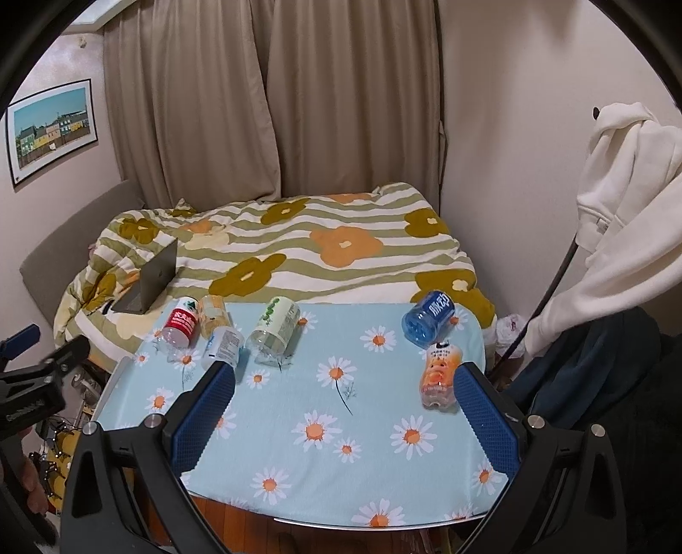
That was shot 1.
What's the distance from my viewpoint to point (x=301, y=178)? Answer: About 62.6in from the camera.
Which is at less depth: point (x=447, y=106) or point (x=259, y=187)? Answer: Point (x=447, y=106).
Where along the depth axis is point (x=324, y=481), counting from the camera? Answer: It's roughly 10.2in from the lens.
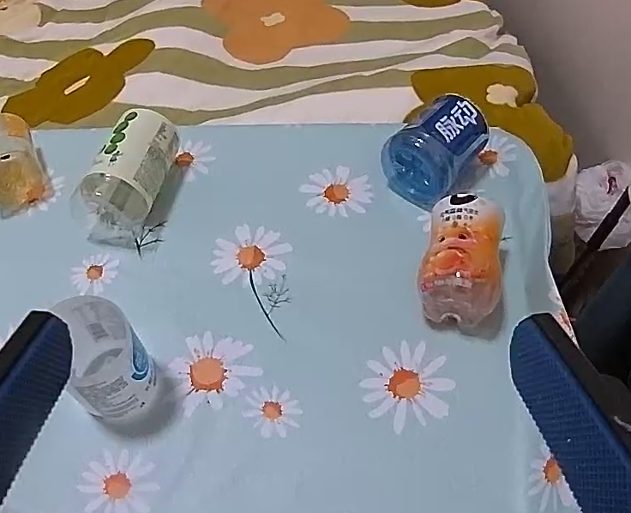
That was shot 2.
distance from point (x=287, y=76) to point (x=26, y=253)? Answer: Somewhere around 22.9in.
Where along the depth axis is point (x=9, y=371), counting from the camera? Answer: Close to 3.4in.
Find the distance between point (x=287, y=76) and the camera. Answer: Looks like 34.0in.
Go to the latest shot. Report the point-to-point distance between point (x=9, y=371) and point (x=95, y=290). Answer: Around 13.2in, point to point.
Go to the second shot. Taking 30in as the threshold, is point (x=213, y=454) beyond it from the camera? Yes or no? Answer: no
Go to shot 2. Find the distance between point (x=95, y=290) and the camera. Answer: I'd estimate 15.7in.
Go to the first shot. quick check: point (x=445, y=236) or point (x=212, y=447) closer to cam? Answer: Going with point (x=212, y=447).
